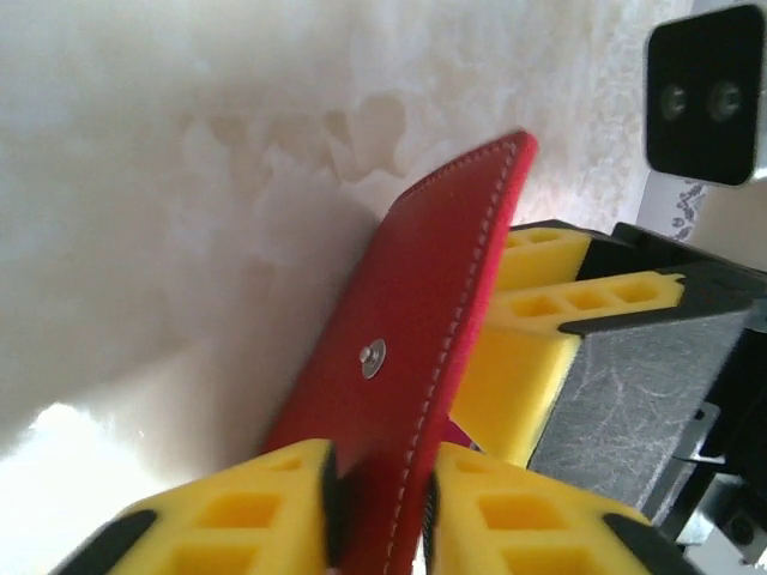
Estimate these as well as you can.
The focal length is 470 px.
Question for the scene: gripper goes 3.4 centimeters ahead in its facing direction — is the metal snap stud still beyond it?
Nope
